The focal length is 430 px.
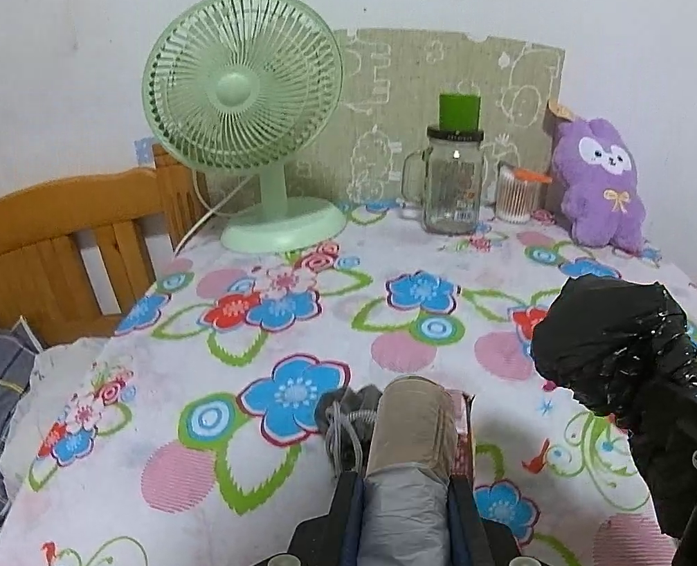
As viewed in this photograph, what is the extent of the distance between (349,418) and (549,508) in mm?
132

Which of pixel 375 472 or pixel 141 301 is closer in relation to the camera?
pixel 375 472

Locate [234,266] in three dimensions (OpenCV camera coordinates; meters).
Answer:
(-0.140, -0.024, 0.514)

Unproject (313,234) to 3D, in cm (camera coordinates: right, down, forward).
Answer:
(-4.5, -6.4, 55.3)

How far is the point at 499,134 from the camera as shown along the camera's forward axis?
624 mm

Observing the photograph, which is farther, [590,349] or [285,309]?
[285,309]

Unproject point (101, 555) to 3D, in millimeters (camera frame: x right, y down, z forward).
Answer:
(-161, 154, 191)

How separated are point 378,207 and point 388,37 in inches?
10.77

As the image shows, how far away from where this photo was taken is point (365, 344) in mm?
359

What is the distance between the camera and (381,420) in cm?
12.6

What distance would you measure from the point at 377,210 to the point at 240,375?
39.6cm

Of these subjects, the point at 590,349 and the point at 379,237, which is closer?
the point at 590,349

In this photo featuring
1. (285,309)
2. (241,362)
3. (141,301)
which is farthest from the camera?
(141,301)

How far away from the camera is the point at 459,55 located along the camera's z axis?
0.571 metres

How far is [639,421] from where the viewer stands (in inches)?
4.35

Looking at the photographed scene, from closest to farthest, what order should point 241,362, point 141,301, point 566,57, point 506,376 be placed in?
point 506,376 < point 241,362 < point 141,301 < point 566,57

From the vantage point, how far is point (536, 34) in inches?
21.16

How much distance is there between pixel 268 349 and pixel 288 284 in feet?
0.364

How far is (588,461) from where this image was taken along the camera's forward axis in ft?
0.759

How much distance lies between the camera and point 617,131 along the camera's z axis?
22.47 inches

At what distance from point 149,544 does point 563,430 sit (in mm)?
287

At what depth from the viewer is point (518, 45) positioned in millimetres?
551

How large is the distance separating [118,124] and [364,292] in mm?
549
